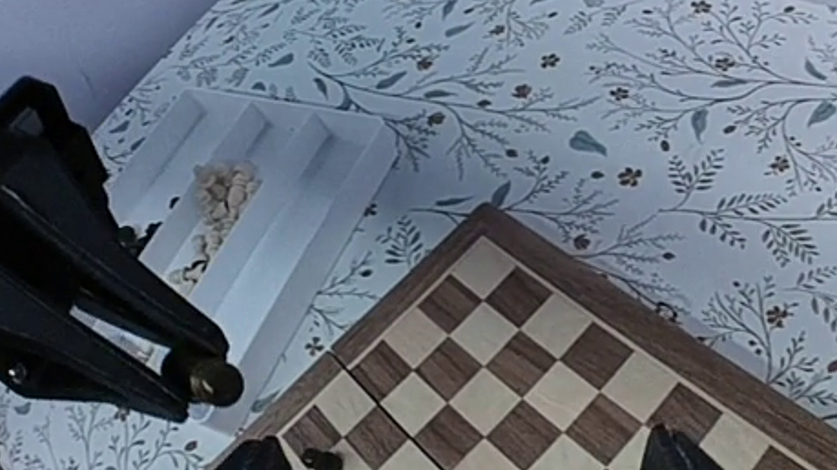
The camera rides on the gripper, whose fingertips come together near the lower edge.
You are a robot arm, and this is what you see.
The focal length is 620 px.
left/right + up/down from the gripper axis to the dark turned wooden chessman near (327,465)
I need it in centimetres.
7.1 cm to the left / 20.7 cm down

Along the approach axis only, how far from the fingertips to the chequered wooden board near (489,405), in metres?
~0.170 m

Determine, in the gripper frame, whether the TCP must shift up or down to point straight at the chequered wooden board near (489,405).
down

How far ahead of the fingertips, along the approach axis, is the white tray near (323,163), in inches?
~15.8 in

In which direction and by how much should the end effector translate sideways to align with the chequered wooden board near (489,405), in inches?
0.8 in to the right

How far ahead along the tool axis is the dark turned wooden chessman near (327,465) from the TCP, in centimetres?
~14.7 cm

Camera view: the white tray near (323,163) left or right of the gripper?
left

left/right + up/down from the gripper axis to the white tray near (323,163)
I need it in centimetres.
10.9 cm to the left / 14.2 cm down

